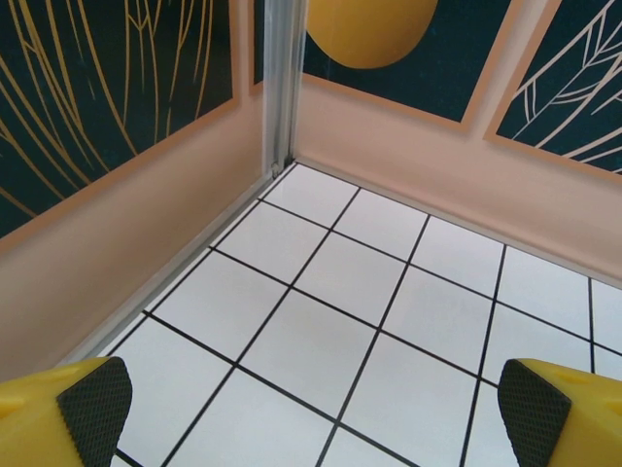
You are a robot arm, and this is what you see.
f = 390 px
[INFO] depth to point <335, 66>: 19.3 inches.
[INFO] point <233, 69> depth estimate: 17.1 inches.
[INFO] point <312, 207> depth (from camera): 19.5 inches.
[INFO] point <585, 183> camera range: 17.0 inches.
